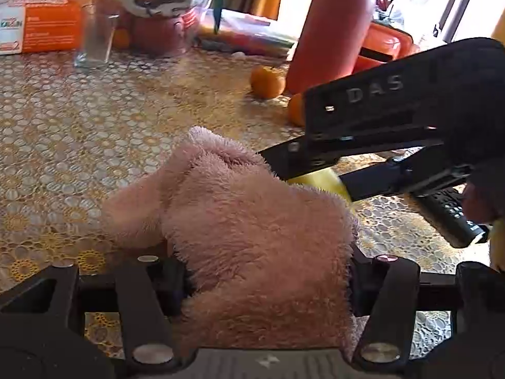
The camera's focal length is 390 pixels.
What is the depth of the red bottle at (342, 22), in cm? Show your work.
Real size ≈ 10.0 cm
Opposite edges: (306, 18), (369, 26)
Apparent size = √((369 − 306)² + (26 − 18)²) = 64 px
Depth = focal length × real size / apparent size = 390 × 10.0 / 64 = 60.9 cm
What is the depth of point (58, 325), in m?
0.062
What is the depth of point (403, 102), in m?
0.134
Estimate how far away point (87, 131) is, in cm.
36.3
